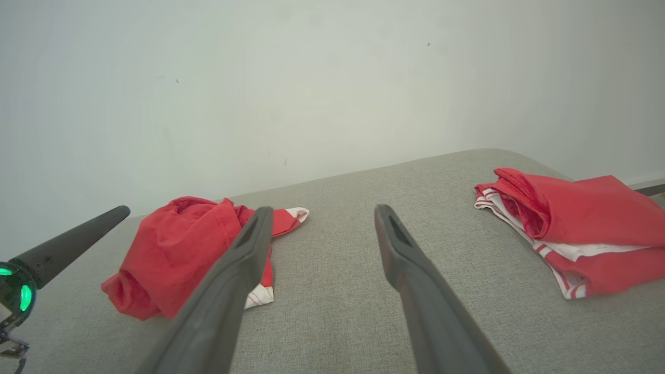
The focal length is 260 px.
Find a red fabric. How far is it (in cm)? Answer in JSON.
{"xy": [188, 232], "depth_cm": 23.6}
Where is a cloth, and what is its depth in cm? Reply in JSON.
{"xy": [596, 269], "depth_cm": 20.5}
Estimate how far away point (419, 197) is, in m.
0.38
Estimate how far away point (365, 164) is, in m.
0.67
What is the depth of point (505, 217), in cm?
29.8
